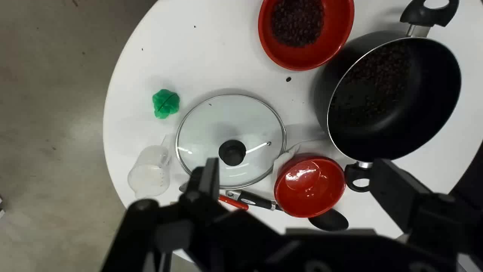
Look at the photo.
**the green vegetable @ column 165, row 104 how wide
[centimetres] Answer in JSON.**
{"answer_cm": 4.9}

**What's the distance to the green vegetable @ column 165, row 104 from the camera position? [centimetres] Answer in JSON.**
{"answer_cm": 51.2}

